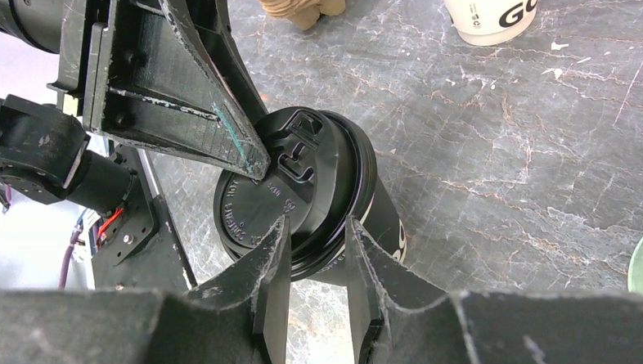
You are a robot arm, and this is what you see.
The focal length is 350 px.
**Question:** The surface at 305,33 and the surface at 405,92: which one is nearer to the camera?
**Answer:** surface at 405,92

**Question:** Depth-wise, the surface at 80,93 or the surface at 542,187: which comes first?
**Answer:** surface at 80,93

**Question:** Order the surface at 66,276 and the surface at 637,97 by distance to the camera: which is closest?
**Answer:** surface at 637,97

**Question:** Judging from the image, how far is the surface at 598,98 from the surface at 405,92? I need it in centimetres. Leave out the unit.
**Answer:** 13.7

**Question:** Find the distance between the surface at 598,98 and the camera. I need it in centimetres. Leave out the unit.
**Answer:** 23.0

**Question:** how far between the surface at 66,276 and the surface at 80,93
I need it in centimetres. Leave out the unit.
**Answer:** 36.0

